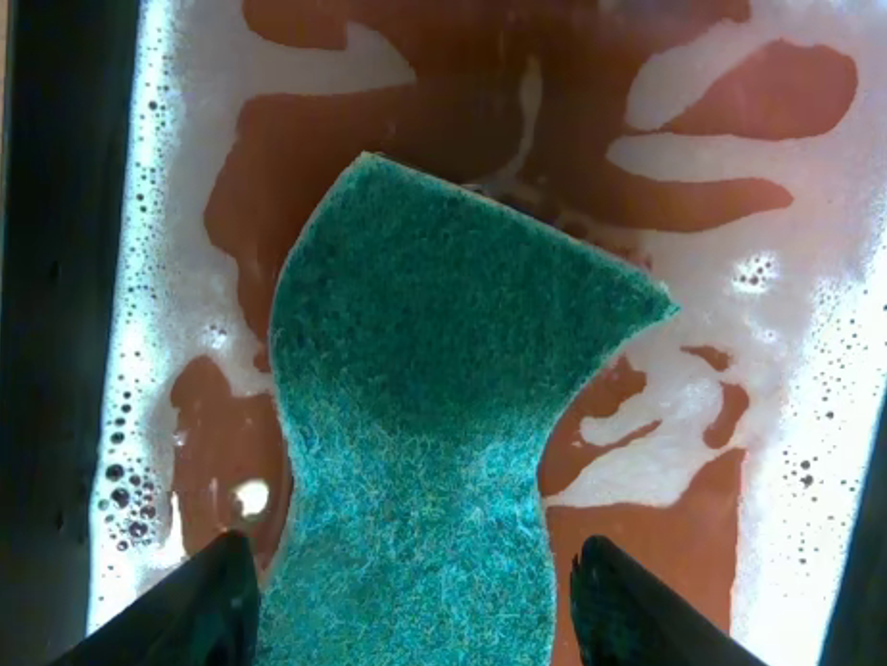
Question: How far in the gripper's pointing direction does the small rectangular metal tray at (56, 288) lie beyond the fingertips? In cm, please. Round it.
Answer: Around 4 cm.

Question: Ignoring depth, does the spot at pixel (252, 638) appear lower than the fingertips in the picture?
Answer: Yes.

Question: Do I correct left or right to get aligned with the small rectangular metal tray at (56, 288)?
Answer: Left.

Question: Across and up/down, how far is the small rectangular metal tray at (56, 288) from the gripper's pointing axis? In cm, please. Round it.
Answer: Left: 6 cm, then up: 3 cm.

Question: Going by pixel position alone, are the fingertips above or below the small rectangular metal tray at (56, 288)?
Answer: Below.

